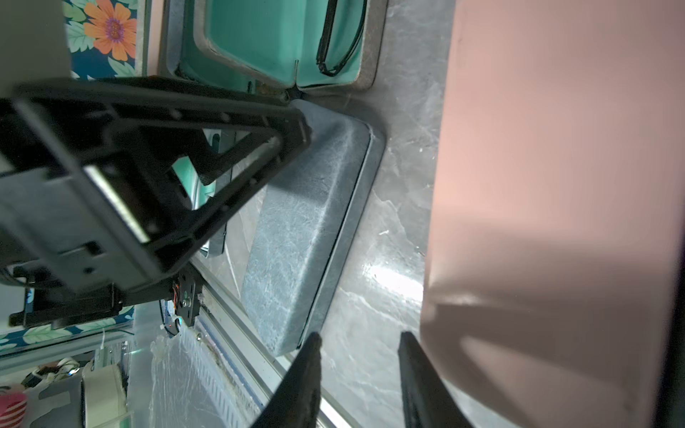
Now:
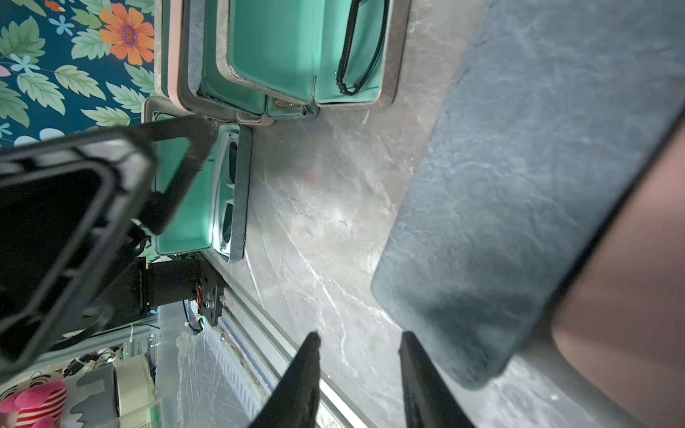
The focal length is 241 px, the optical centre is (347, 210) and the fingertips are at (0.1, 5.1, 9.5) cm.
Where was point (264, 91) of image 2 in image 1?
[244, 71]
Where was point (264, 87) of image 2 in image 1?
[244, 65]
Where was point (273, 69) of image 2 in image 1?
[254, 51]
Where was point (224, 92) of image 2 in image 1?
[205, 75]
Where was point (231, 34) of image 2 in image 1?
[208, 6]
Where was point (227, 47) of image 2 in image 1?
[204, 20]
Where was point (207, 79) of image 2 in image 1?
[187, 59]
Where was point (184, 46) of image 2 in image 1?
[165, 25]
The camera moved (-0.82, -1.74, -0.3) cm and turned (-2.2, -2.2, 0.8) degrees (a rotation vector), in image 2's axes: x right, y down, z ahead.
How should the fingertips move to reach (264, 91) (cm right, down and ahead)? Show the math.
Same point in image 1: (244, 71)
Lens distortion: small
Without the rotation = (244, 71) rotated by (2.2, 2.2, -0.8) degrees = (251, 62)
Shift in y = 62 - 91 = -29 px
Pixels from centre = 62 - 210 = -148 px
Depth = (focal length × move down - pixels from centre × move ahead) / shift = (241 × (-1.74) - (-148) × (-0.3)) / (-29) = (-419.34 - 44.4) / (-29) = -463.74 / (-29) = 16.0 cm
Right of the camera ≈ -5.6 cm
Down from the camera ≈ -7.4 cm
From the fingertips = (right, down, depth) - fingertips = (-5.6, -7.4, 16.0) - (0.1, 5.1, 9.5) = (-5.7, -12.5, 6.5) cm
Between the fingers? no
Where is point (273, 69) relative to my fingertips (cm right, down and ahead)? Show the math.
Same point in image 1: (254, 51)
Lens distortion: small
Without the rotation = (254, 51) rotated by (2.2, 2.2, -0.8) degrees = (260, 41)
Shift in y = 41 - 69 = -28 px
Pixels from centre = 41 - 210 = -169 px
Depth = (focal length × move down - pixels from centre × move ahead) / shift = (241 × (-1.74) - (-169) × (-0.3)) / (-28) = (-419.34 - 50.7) / (-28) = -470.04 / (-28) = 16.8 cm
Right of the camera ≈ -5.2 cm
Down from the camera ≈ -9.2 cm
From the fingertips = (right, down, depth) - fingertips = (-5.2, -9.2, 16.8) - (0.1, 5.1, 9.5) = (-5.3, -14.3, 7.3) cm
Between the fingers? no
